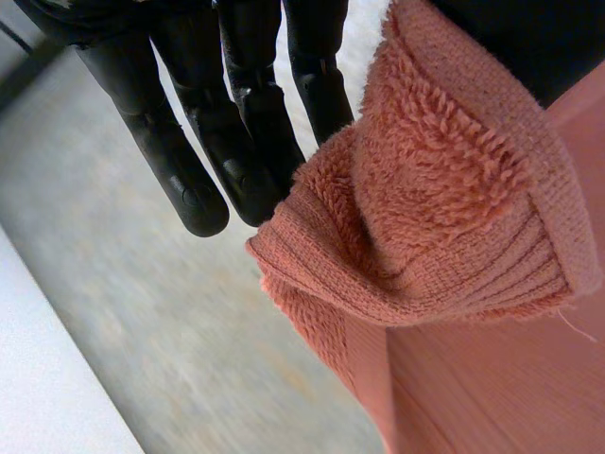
Query: From where this photo was taken, how far away is the point at 55,351 (inches)?
Result: 24 inches
Query: How far does the camera sit from the point at 89,185 (inches)?
Result: 33 inches
Query: In three-dimensional space, how far apart are the point at 271,363 and the point at 89,185 (inches)?
Result: 24 inches
Query: Compute the norm of the vector from the point at 55,351 to the point at 87,217. (in inches)
Result: 12 inches
Query: Is the point at 189,273 out past 18 inches from the camera? Reply YES or NO.
Result: YES
Query: Of the two, the point at 41,306 and the point at 271,363, which one is farther back?
Result: The point at 41,306
Query: How far does the camera sit from the point at 161,402 (inches)?
Result: 22 inches
Query: From the camera, how far is the point at 87,217 (inches)?
Result: 31 inches
